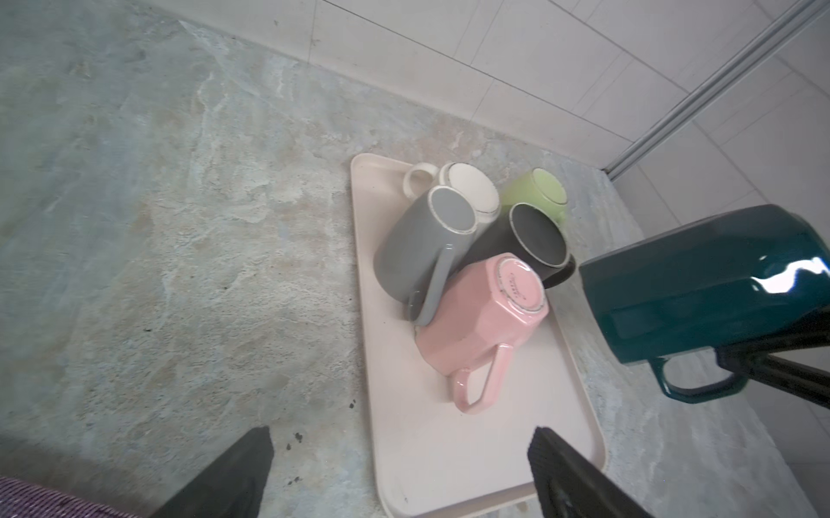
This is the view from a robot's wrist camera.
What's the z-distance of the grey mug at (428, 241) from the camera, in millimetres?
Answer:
253 millimetres
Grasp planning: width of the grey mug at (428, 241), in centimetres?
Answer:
7.1 centimetres
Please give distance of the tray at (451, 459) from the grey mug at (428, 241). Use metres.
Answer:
0.181 metres
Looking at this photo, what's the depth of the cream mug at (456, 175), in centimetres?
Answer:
32.1 centimetres
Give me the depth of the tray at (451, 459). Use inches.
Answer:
10.1 inches
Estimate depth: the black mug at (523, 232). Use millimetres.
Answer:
295 millimetres
